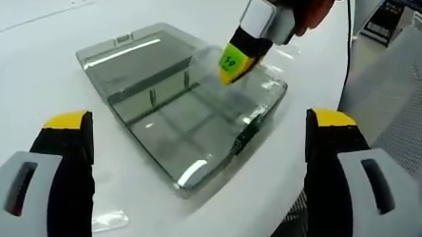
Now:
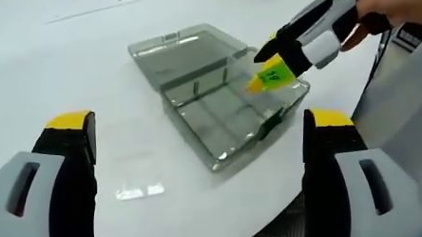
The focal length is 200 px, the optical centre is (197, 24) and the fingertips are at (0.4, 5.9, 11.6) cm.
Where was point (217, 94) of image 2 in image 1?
[179, 103]
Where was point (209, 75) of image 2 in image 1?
[168, 81]
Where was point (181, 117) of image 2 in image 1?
[134, 136]
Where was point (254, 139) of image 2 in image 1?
[230, 154]
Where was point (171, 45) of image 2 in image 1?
[124, 48]
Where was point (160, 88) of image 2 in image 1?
[108, 100]
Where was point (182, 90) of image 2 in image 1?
[136, 102]
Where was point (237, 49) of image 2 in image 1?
[197, 49]
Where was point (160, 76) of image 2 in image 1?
[110, 86]
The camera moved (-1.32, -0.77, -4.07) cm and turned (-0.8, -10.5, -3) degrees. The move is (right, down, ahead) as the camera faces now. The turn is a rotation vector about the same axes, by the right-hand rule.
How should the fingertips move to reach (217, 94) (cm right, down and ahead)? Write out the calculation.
Match in image 1: (179, 103)
Lens distortion: small
Without the rotation = (179, 103) rotated by (0.8, 10.5, 3) degrees = (212, 100)
Disparity in y = 100 − 94 = 6 px, too small to triangulate
Depth ≈ 27.4 cm
Right of the camera ≈ 2.8 cm
Down from the camera ≈ 10.1 cm
From the fingertips = (right, down, depth) − fingertips = (2.8, 10.1, 27.4) − (0.4, 5.9, 11.6) = (2.4, 4.2, 15.8) cm
Between the fingers? no
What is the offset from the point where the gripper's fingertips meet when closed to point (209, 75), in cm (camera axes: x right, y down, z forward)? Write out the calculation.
Match in image 1: (168, 81)
Lens distortion: small
Without the rotation = (168, 81) rotated by (0.8, 10.5, 3) degrees = (202, 77)
Disparity in x = 202 − 209 = -7 px, too small to triangulate
Depth ≈ 27.3 cm
Right of the camera ≈ 1.7 cm
Down from the camera ≈ 7.1 cm
From the fingertips = (right, down, depth) − fingertips = (1.7, 7.1, 27.3) − (0.4, 5.9, 11.6) = (1.3, 1.2, 15.7) cm
Between the fingers? no
